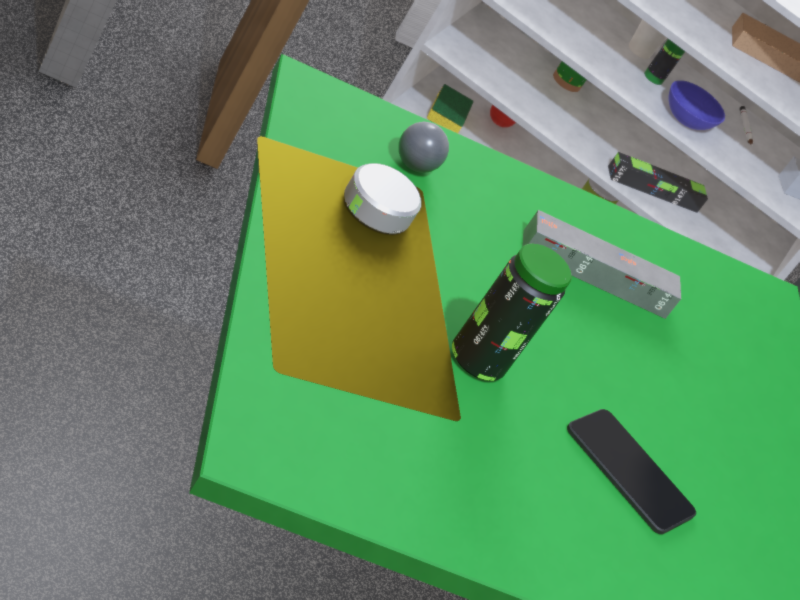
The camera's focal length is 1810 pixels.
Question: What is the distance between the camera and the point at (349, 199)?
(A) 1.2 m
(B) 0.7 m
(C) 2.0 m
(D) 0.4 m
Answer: C

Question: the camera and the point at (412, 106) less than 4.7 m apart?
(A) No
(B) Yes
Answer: B

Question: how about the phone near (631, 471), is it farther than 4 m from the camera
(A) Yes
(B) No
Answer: B

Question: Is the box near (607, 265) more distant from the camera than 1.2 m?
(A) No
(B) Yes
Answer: B

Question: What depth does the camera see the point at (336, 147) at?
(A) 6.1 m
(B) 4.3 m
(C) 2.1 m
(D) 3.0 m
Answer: C

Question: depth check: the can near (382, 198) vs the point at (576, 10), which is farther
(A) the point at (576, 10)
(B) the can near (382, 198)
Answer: A

